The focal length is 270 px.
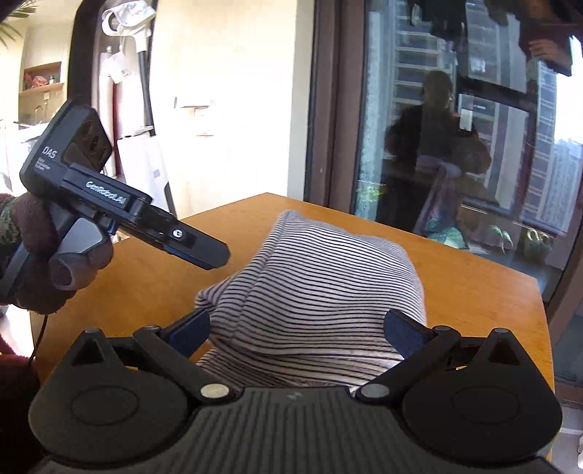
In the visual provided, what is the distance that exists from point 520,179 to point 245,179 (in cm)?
77.1

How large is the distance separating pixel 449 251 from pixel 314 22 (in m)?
0.668

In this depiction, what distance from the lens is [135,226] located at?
0.459ft

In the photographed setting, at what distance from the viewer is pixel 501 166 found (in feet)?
1.725

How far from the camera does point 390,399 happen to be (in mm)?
53

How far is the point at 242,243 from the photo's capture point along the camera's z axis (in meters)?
0.397

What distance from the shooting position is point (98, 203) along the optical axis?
131 millimetres

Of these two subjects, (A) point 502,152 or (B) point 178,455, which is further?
(A) point 502,152

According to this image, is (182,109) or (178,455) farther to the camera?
(182,109)

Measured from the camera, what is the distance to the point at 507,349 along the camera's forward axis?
0.067 m

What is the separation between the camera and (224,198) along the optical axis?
0.849 m

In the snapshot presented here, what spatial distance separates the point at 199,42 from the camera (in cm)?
66.9

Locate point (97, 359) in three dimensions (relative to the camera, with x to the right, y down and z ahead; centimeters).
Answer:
(-6.3, 3.5, 6.4)

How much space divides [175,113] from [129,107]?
206.5 cm

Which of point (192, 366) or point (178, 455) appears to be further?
point (192, 366)

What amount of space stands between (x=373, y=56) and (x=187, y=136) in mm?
664

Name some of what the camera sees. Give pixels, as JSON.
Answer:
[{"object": "dark fuzzy glove", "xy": [47, 255]}, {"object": "garment", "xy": [328, 284]}]

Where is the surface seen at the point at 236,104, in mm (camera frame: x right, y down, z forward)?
(-169, -411, 687)
